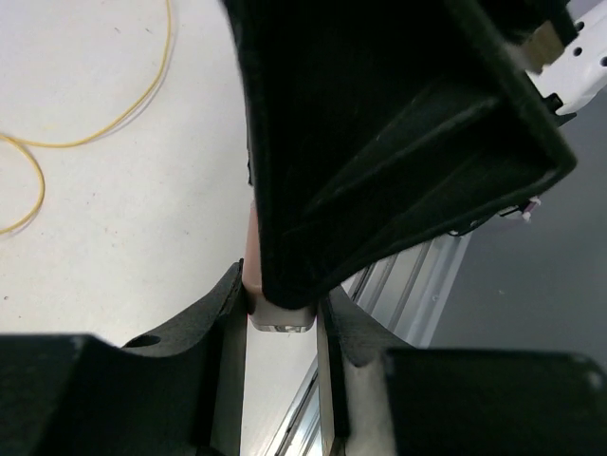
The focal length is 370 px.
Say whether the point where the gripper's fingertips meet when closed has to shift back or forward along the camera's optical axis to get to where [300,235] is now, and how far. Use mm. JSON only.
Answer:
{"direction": "back", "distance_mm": 60}

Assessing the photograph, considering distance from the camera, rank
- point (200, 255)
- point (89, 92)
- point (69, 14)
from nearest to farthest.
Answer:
point (200, 255) < point (89, 92) < point (69, 14)

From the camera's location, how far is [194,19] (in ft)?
1.573

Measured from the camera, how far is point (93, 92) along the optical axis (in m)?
0.422

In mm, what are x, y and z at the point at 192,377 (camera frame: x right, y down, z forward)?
(-17, 23, 57)

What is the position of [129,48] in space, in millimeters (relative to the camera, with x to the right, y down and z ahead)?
(-211, -221, 449)

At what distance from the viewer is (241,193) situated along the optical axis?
0.413 meters

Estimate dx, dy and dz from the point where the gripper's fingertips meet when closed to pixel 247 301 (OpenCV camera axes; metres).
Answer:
(-0.011, 0.004, -0.037)

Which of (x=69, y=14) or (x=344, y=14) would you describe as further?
(x=69, y=14)

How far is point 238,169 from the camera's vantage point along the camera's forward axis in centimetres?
42.2

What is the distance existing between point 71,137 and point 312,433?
15.58 inches

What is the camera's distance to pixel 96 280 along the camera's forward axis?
1.177ft

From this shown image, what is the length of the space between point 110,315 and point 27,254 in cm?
10.2

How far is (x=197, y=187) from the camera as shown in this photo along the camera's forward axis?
1.334 ft

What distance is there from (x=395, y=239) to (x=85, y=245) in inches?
14.41

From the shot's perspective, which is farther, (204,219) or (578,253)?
(578,253)

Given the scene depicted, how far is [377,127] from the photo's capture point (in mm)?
76

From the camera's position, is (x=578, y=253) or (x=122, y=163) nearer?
(x=122, y=163)

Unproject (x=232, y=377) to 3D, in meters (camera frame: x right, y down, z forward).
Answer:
(-0.017, 0.037, 0.092)

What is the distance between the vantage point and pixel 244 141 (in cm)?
43.5

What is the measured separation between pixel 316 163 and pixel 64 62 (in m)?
0.483

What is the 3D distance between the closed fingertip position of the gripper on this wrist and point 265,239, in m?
0.063

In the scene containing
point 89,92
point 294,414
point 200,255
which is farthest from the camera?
point 89,92

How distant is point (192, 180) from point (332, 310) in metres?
0.344

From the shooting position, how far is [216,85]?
1.484 feet

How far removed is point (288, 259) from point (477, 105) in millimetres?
54

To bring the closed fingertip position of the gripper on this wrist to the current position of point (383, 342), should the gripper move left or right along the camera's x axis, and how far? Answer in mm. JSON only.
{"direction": "right", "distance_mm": 23}
